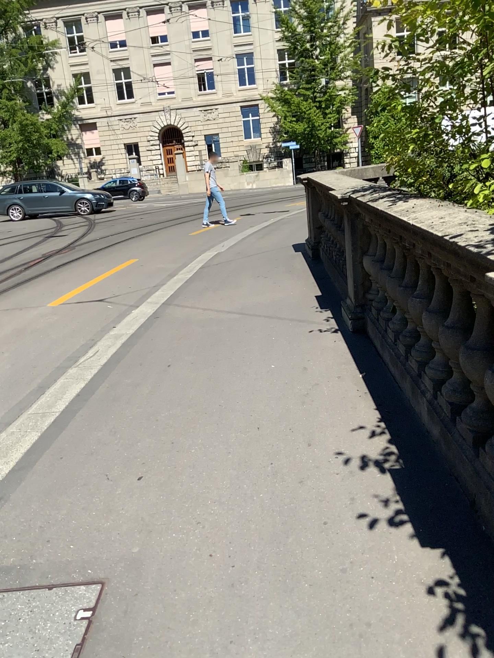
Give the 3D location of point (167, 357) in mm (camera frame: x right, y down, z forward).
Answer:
(-634, 237, 4297)

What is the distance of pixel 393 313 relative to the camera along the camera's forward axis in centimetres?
358

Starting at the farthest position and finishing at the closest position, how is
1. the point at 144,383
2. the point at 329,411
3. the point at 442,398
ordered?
the point at 144,383 → the point at 329,411 → the point at 442,398

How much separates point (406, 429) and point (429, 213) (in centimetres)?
109

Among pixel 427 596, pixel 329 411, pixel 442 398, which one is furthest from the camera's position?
pixel 329 411

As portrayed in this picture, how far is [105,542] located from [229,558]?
54 centimetres

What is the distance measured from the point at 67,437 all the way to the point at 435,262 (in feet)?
7.22

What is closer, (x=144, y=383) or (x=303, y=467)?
(x=303, y=467)

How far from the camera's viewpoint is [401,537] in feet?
6.64

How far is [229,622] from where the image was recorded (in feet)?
5.76

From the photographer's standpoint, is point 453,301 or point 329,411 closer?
point 453,301

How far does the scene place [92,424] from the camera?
10.7ft

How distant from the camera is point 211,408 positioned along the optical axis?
3.29 metres

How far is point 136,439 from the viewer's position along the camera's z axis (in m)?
3.03

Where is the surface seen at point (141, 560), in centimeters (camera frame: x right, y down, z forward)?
(-41, 89, 209)

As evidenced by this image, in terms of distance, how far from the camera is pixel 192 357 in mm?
4207

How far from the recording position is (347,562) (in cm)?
193

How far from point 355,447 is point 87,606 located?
4.51 ft

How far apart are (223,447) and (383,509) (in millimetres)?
924

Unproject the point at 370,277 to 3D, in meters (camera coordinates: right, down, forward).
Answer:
(0.91, -0.37, 4.07)

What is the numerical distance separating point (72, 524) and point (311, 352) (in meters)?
2.17

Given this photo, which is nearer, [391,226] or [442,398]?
[442,398]

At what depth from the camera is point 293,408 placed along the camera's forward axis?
3.17 metres
